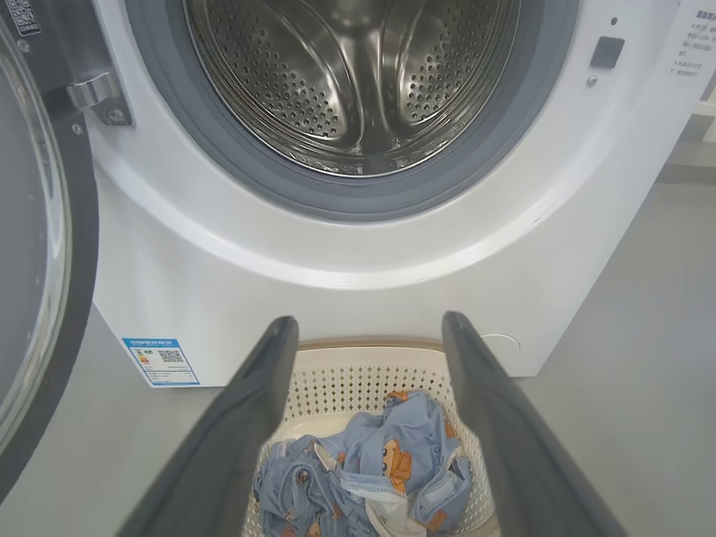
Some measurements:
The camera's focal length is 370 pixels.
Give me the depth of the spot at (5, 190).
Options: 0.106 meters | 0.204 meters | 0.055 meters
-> 0.204 meters
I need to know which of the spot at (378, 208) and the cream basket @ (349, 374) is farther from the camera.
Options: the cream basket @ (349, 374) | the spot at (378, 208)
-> the cream basket @ (349, 374)
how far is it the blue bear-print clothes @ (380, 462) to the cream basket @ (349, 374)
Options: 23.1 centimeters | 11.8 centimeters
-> 11.8 centimeters
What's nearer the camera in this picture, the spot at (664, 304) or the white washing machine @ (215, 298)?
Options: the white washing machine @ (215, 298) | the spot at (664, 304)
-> the white washing machine @ (215, 298)
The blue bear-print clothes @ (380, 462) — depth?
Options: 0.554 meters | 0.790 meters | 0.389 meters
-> 0.389 meters
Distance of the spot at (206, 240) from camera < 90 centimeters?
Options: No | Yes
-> Yes
